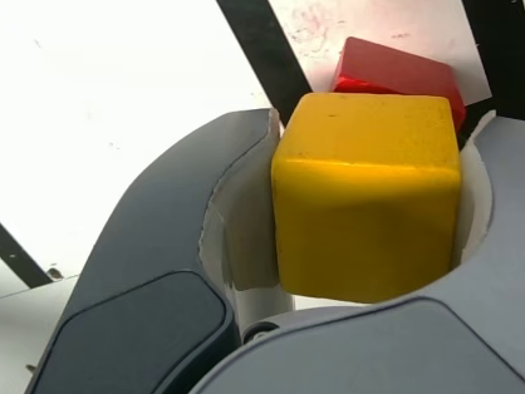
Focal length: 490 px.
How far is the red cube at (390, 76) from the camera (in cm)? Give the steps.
Physical span ~ 4.2 cm
Edge pixels: (340, 60), (463, 101)
Span in pixels = sqrt((463 - 340)**2 + (101 - 60)**2) = 130 px
Depth = focal length * physical span / span in pixels = 490 * 4.2 / 130 = 15.8 cm
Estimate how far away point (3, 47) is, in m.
0.207
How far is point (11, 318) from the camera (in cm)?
30.6
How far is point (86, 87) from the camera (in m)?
0.210
